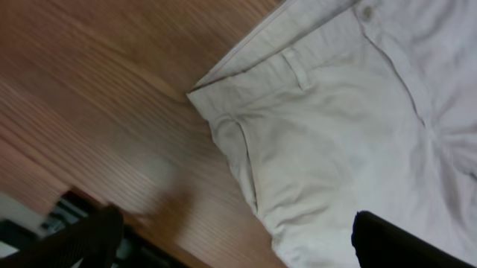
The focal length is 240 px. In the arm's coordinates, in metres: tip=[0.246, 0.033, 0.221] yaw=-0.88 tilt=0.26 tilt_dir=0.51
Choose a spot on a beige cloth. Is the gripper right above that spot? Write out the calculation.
Beige cloth: pixel (343, 141)
Spot straight below the gripper: (231, 125)
Error right in the picture ≈ 0.153 m
Error up in the picture ≈ -0.020 m
Picture right, in the arm's axes = (cos(yaw), sin(yaw)) = (cos(-0.88), sin(-0.88)) = (0.637, -0.771)
Picture up, in the arm's axes = (-sin(yaw), cos(yaw)) = (0.771, 0.637)
Move = error right × picture right + error up × picture up = 0.153 × (0.637, -0.771) + (-0.020) × (0.771, 0.637) = (0.082, -0.131) m
Target = tip + move = (0.246, 0.033) + (0.082, -0.131) = (0.328, -0.098) m
Distance to move = √(0.082² + (-0.131)²) = 0.155 m
Lined up (within 0.02 m)? 0.155 ≥ 0.02, so no
